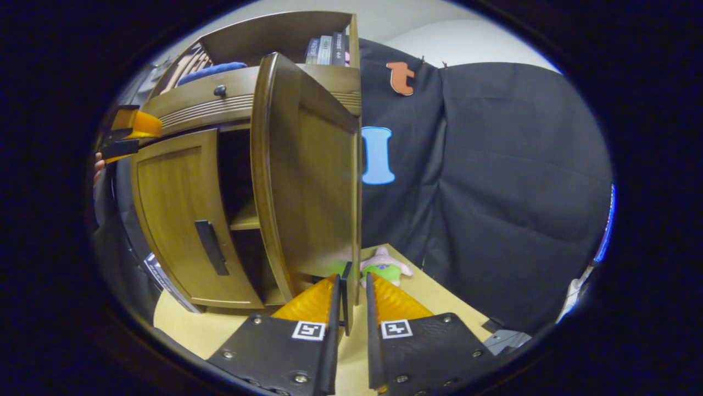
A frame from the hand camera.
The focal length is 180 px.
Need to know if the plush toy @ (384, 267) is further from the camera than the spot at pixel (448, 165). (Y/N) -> N
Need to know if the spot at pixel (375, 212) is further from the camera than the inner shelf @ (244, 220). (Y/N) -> Y
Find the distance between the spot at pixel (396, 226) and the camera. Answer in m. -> I'd estimate 0.931 m.
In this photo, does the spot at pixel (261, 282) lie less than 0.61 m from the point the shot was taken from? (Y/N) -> Y
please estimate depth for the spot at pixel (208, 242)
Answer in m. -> About 0.243 m from the camera.
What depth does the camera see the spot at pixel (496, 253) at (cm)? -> I'd estimate 63.7 cm.
